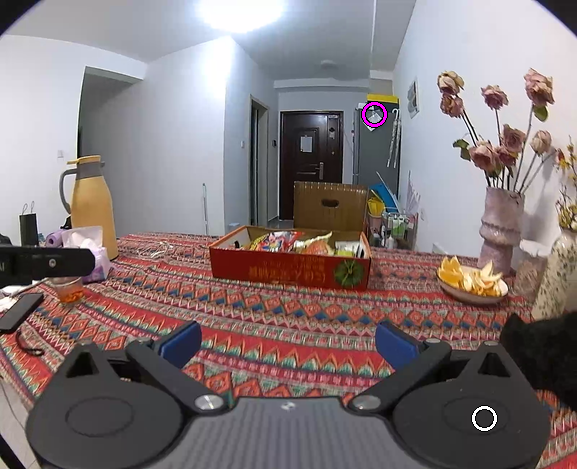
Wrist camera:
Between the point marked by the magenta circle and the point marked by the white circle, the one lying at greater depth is the point marked by the magenta circle.
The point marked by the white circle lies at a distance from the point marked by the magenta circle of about 10.9 feet.
